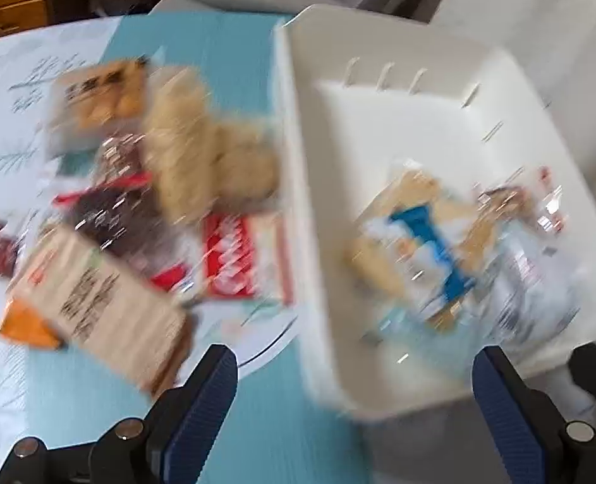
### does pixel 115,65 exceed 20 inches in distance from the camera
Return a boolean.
False

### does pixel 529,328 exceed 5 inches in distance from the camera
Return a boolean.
True

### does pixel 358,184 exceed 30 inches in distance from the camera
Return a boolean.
False

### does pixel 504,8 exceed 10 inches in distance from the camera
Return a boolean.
True

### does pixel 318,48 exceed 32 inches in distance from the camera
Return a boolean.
False

